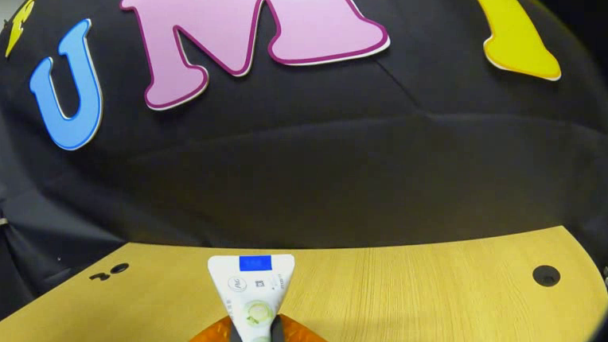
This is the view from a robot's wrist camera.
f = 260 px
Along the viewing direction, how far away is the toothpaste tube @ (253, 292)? Estimated at 112 mm.
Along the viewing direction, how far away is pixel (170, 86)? Estimated at 325 mm.
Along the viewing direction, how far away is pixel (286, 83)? Estimated at 317 mm.
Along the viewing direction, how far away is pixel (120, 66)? Estimated at 319 mm.
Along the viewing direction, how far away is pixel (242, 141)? Estimated at 366 mm.
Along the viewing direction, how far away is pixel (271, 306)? Estimated at 109 mm.
